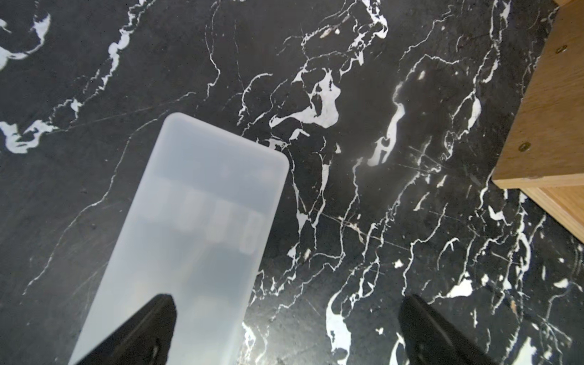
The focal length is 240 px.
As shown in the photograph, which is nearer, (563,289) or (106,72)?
(106,72)

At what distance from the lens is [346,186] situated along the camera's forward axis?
0.542 feet

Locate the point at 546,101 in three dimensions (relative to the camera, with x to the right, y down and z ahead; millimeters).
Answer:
(199, -59, 187)

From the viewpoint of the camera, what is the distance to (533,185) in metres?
0.171

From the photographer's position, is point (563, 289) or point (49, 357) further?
point (563, 289)

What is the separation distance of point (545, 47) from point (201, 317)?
349mm

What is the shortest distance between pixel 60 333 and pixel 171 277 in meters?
0.057

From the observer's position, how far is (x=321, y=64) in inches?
6.56

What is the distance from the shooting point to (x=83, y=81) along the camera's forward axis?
132mm

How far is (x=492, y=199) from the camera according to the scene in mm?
193

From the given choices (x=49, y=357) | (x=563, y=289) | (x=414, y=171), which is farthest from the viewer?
(x=563, y=289)

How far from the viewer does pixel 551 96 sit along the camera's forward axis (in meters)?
0.186

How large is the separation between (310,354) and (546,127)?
22.3 cm

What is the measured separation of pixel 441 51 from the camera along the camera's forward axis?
19.2cm

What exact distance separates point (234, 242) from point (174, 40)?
123 mm

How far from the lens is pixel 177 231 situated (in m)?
0.137

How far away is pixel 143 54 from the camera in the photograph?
14.0 centimetres

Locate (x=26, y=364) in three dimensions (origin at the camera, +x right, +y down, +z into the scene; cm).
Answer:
(-13.2, 8.4, 12.0)

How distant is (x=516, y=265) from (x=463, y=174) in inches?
3.15

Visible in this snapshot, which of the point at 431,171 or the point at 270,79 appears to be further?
the point at 431,171

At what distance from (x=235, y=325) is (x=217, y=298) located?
0.019m

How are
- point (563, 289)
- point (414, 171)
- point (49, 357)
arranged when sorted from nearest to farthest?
point (49, 357) → point (414, 171) → point (563, 289)

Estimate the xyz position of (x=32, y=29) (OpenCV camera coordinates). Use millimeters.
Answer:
(-145, -80, 128)
